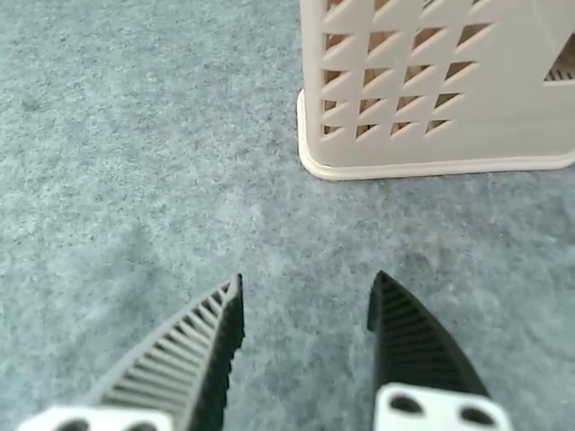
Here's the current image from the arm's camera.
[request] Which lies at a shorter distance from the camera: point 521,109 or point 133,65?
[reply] Point 521,109.
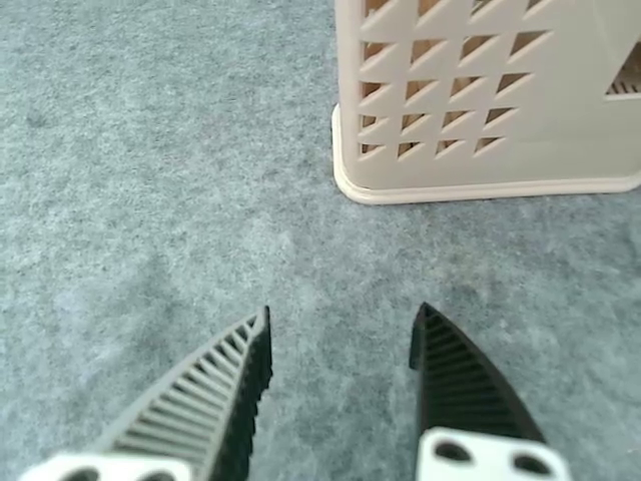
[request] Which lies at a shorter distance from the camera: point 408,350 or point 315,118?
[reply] Point 408,350.
